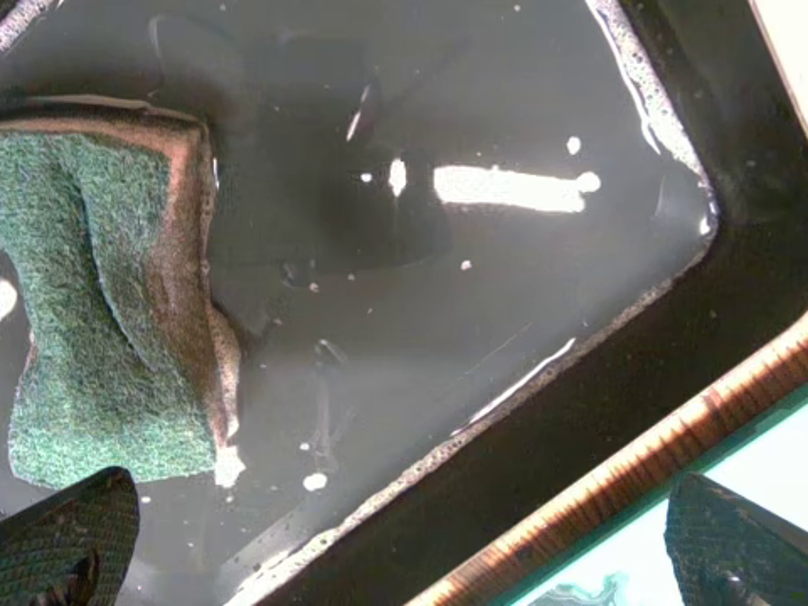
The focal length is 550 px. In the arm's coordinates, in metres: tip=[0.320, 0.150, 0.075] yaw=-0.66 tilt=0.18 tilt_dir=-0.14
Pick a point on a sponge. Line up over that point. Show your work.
Sponge: at (81, 184)
Going straight down, the gripper lands at: (358, 325)
Offset right in the picture ≈ -0.063 m
Offset up in the picture ≈ 0.046 m
Picture right, in the arm's axes = (cos(yaw), sin(yaw)) = (cos(-0.66), sin(-0.66)) = (0.790, -0.613)
Picture up, in the arm's axes = (-sin(yaw), cos(yaw)) = (0.613, 0.790)
Move = offset right * picture right + offset up * picture up = -0.063 * (0.790, -0.613) + 0.046 * (0.613, 0.790) = (-0.022, 0.075) m
Goal = tip + move = (0.320, 0.150) + (-0.022, 0.075) = (0.298, 0.225) m
Length of the move = sqrt((-0.022)^2 + 0.075^2) = 0.078 m
Already lined up (within 0.02 m)? 0.078 >= 0.02, so no
